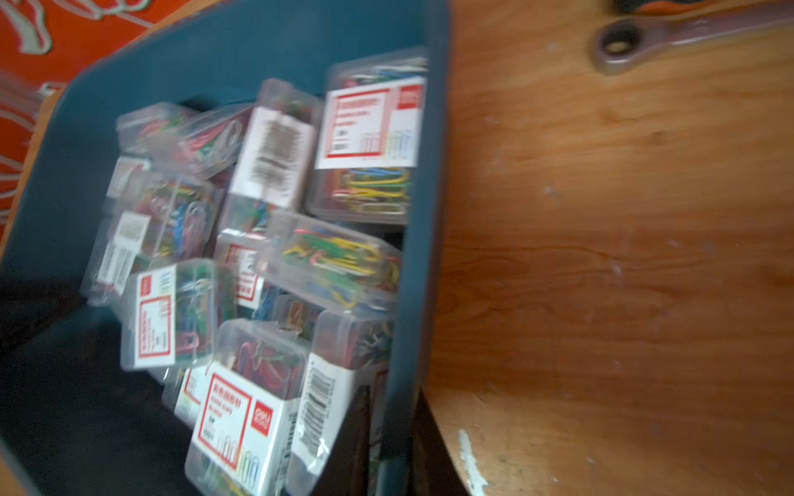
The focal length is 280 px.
[request] Should I tell a person facing the camera to turn to their right from the wrench located at (666, 34) to find the paper clips located at (257, 214)?
A: no
B: yes
[reply] B
[request] After mirroring the image left-to-right, which would appear higher, the wrench located at (666, 34) or the paper clips located at (257, 214)?
A: the paper clips
B: the wrench
[reply] B
[request] In OpenGL-style texture coordinates with v = 0 at the bottom of the image, which has the greater v, the paper clips located at (257, 214) or the wrench located at (666, 34)?
A: the paper clips
B: the wrench
[reply] B
[request] Would a small move of the gripper to the camera's right take it farther from the wrench located at (666, 34)?
A: yes
B: no
[reply] B
